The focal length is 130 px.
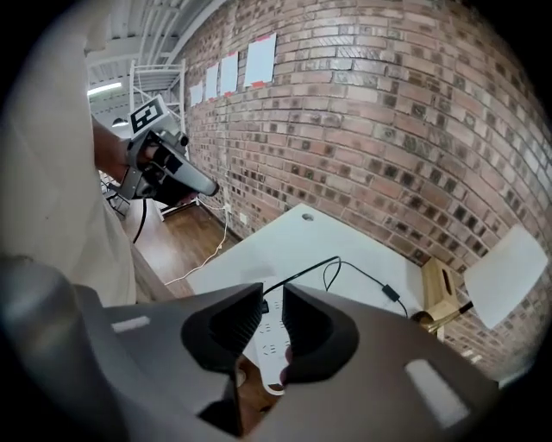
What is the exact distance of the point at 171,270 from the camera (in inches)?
39.94

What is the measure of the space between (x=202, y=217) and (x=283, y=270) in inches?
65.84

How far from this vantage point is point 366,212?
1.577 ft

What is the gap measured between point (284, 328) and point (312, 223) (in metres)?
0.417

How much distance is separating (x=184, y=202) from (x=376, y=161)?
1.917ft

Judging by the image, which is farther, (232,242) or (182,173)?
(232,242)

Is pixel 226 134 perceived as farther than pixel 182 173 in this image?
Yes

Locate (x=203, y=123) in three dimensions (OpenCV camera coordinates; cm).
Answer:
(-67.5, -90.6, 96.9)

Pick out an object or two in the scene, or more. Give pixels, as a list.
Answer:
- wooden box [442,286]
- power strip [268,345]

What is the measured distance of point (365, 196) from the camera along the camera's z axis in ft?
1.511

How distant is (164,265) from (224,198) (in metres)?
0.935

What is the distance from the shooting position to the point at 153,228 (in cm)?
139.3

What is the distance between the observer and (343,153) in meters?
0.448

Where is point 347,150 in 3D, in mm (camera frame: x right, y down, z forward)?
(281, -266, 434)

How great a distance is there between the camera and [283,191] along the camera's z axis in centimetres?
73.0

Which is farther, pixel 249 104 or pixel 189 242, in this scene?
pixel 189 242

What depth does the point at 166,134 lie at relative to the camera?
139mm

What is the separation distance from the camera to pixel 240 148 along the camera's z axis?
2.650 ft
